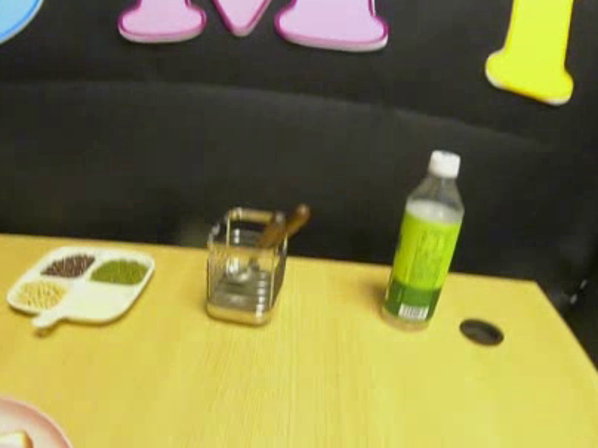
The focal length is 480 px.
Q1. When you look at this photo, can you tell me which of the two, the surface at (407, 249) or the surface at (330, 302), is positioned farther away from the camera that took it?
A1. The surface at (330, 302) lies farther out.

Q2. how far away is the surface at (80, 65) from the camera in this shot
A2. About 62.0 centimetres from the camera.

Q3. Would you say the surface at (564, 250) is behind the surface at (526, 49), depth-wise, from the camera's view? (Y/N)
A3. Y

Q4. Judging from the image, how far is the surface at (117, 432) from the surface at (564, 250)?
A4. 79.5 centimetres

Q5. Tell me the distance from the camera to the surface at (344, 85).
A5. Close to 65.7 centimetres.

Q6. Along the viewing direction, how far away is the surface at (117, 432)?
A6. It's about 34.2 centimetres away.

